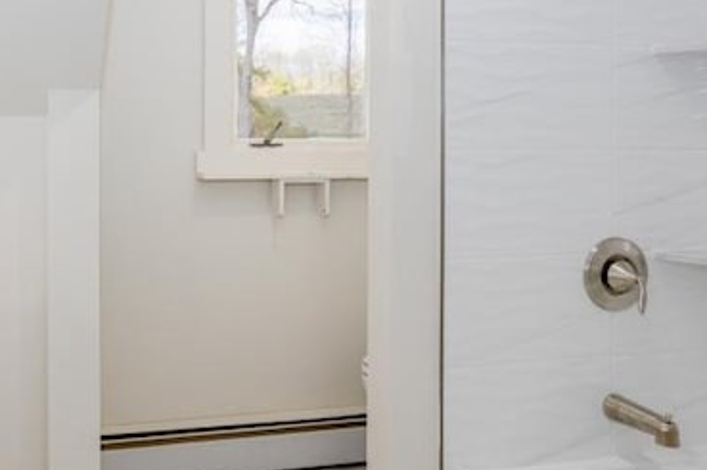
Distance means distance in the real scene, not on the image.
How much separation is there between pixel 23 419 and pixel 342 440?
132 centimetres

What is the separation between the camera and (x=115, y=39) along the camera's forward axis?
3274 mm

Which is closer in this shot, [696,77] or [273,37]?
[696,77]

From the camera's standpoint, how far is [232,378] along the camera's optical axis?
358 centimetres

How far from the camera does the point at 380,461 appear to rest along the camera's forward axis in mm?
2328

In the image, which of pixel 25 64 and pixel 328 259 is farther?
pixel 328 259

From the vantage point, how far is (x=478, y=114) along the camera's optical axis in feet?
7.34

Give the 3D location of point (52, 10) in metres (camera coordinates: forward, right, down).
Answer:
(2.39, -0.72, -0.54)

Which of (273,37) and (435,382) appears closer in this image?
(435,382)

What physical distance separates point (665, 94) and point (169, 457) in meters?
2.05

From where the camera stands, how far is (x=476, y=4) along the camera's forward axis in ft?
7.27

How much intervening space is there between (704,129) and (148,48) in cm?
179

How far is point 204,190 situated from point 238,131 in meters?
0.24

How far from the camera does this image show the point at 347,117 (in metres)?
3.66

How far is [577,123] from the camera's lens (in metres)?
2.30

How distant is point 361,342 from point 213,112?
1.00 meters

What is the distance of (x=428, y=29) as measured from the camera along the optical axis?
2.20m

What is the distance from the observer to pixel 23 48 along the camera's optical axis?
8.05 feet

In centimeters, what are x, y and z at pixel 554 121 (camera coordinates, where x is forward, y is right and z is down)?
(229, 45, -25)

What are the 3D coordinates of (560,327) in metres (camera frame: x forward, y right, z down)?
(2.32, 0.47, 0.21)

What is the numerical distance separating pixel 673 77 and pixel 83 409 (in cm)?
167
